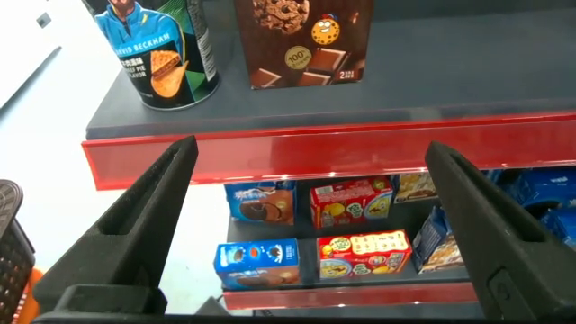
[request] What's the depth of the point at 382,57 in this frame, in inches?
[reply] About 10.0 in
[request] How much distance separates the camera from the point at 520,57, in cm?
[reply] About 24.1 cm
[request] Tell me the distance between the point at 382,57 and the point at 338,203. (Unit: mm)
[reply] About 333 mm
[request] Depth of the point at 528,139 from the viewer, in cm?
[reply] About 21.1 cm
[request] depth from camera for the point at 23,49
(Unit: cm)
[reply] About 186.6 cm
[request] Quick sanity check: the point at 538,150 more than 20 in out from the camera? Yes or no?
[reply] No
